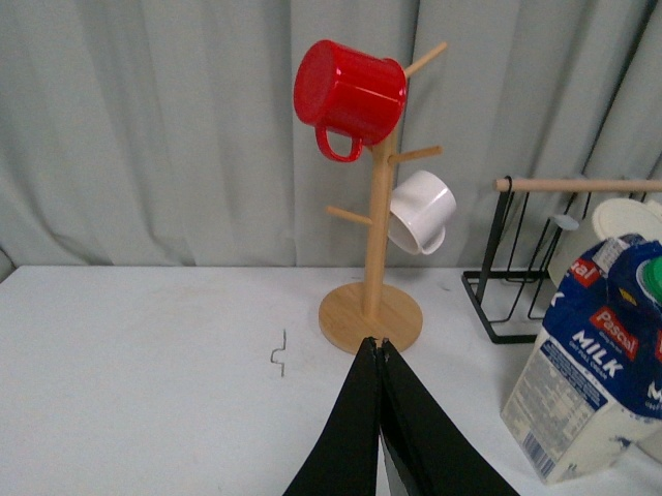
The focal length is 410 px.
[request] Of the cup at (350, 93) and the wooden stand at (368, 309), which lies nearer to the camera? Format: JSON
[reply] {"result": "cup"}
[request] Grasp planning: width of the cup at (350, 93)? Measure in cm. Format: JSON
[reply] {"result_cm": 9.3}
